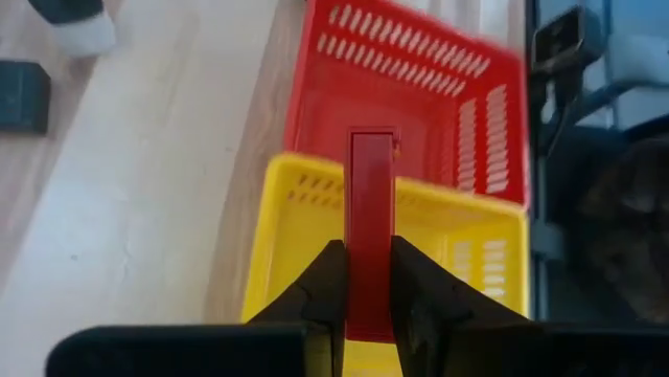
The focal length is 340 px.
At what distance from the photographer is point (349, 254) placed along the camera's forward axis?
9.5cm

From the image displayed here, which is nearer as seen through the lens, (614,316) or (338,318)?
(338,318)

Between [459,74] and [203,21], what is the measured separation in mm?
183

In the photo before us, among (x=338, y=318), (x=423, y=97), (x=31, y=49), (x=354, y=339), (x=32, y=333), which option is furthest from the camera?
(x=423, y=97)

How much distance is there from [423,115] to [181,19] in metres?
0.181

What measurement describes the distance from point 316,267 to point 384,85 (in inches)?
7.92

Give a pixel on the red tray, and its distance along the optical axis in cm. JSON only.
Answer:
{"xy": [418, 105], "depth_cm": 26.3}

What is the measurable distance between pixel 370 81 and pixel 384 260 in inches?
7.34

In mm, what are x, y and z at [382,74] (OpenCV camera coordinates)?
(34, -87, 252)

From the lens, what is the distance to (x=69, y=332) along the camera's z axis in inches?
6.43

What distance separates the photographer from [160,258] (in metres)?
0.183

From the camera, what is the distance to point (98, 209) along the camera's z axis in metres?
0.178

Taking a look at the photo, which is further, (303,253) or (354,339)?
(303,253)

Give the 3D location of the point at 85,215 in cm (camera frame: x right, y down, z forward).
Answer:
(-13.2, 1.2, 17.5)

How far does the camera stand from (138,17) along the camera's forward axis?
0.673 ft

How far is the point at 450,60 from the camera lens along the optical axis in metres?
0.240

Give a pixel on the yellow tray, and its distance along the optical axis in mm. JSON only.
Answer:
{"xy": [465, 246], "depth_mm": 223}

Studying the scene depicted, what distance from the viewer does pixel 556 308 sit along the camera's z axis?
0.267 m

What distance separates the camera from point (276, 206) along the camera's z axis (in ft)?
0.570
